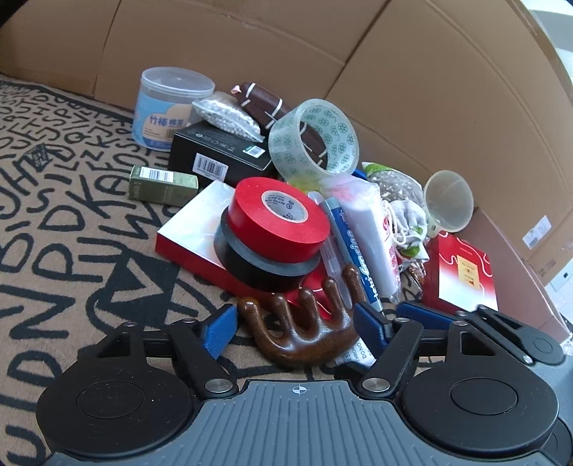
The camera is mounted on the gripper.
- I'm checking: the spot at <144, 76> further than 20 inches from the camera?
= No.
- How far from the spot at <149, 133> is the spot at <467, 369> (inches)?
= 13.1
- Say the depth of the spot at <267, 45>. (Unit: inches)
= 10.7
